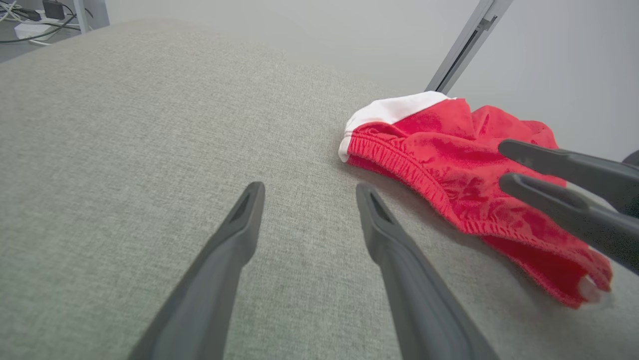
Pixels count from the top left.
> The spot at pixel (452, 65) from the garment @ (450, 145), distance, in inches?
23.4 in
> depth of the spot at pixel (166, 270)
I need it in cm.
12.0 cm
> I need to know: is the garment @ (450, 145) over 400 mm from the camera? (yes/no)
no
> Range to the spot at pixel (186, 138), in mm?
179 mm
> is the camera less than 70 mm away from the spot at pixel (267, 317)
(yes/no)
no
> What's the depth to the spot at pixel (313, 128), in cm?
22.9 cm
